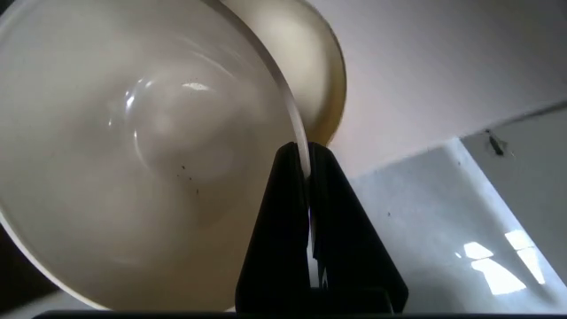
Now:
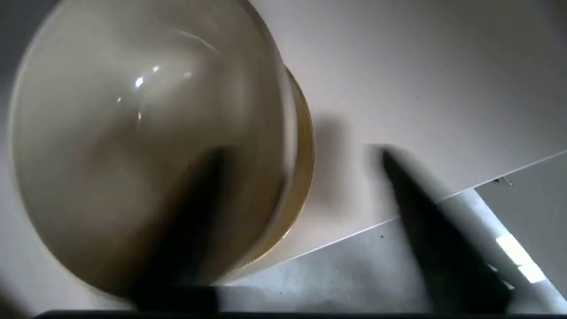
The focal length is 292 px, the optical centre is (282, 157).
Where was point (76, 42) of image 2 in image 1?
out of view
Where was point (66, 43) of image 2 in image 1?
out of view
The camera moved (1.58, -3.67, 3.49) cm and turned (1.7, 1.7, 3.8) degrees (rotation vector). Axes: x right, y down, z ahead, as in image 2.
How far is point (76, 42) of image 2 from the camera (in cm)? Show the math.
Match in image 1: out of view, so can't triangulate
Estimated depth ~ 14.2 cm
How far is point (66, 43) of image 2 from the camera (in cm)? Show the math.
Match in image 1: out of view, so can't triangulate
Estimated depth ~ 14.0 cm
